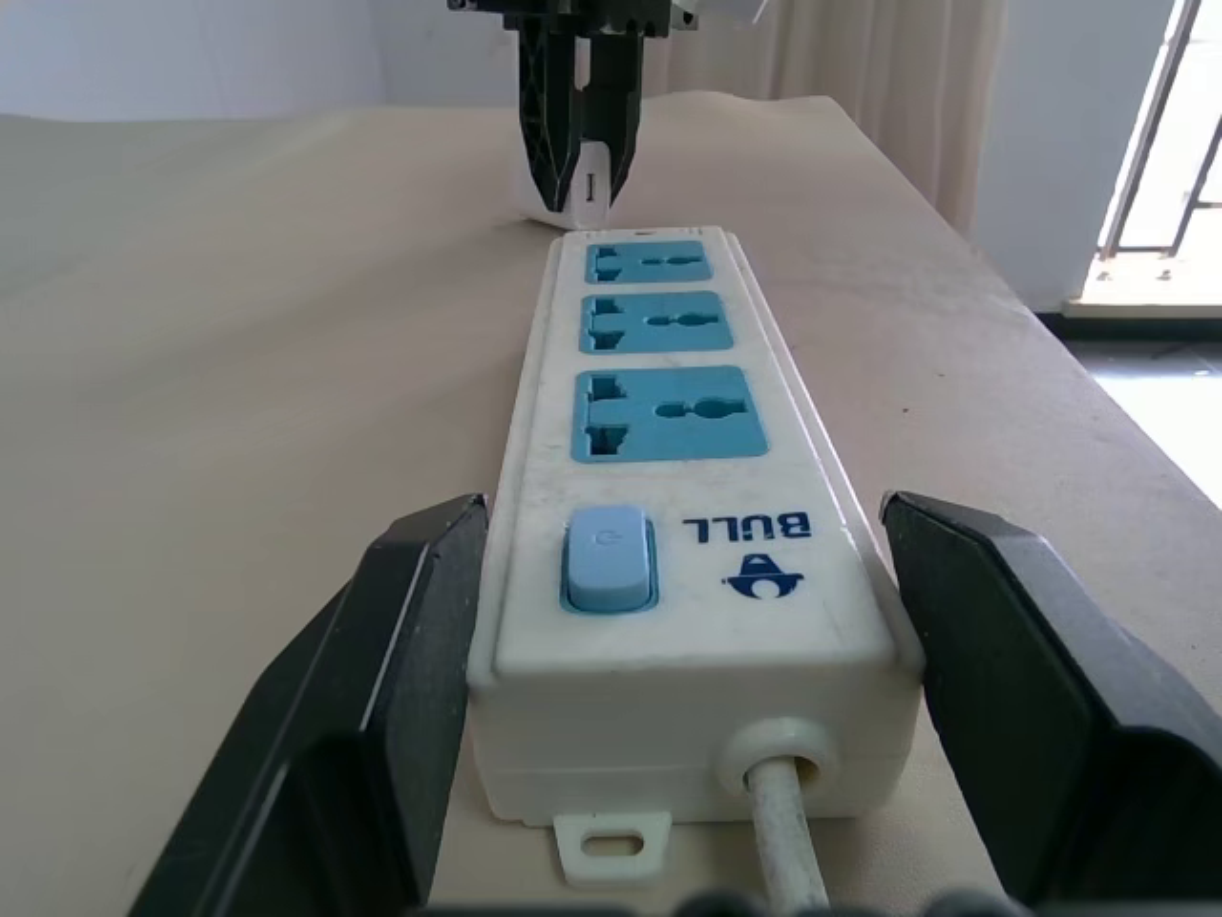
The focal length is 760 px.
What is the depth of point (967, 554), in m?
0.080
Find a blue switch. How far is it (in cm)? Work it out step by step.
Location: (611, 560)
Edges: (562, 559), (655, 559)
Apparent size = 655 − 562 = 93 px
True size ≈ 1.3 cm
Depth = focal length × true size ÷ apparent size = 760 × 1.3 ÷ 93 = 10.6 cm
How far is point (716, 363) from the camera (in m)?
0.159
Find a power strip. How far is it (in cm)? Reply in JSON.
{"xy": [678, 572], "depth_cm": 10.1}
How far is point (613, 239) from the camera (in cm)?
22.8
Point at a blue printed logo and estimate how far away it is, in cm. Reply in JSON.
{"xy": [764, 564], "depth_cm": 10.2}
